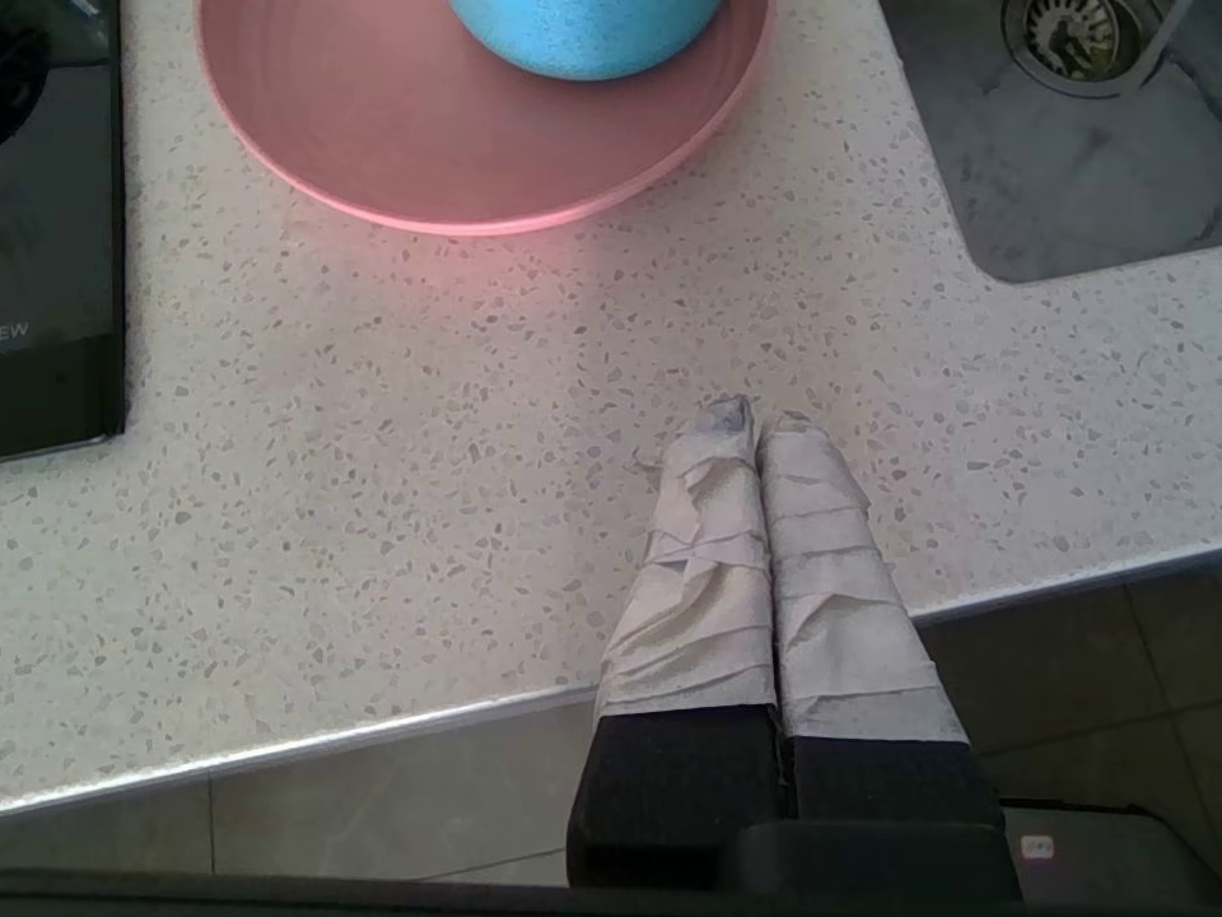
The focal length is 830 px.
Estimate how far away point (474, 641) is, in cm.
25.9
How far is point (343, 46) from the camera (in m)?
0.310
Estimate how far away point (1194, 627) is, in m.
1.157
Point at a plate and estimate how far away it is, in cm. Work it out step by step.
Location: (461, 142)
Opposite edges: (227, 118), (727, 118)
Apparent size = 727 - 227 = 500 px
True size ≈ 16.6 cm
Depth = focal length * true size / apparent size = 830 * 16.6 / 500 = 27.6 cm
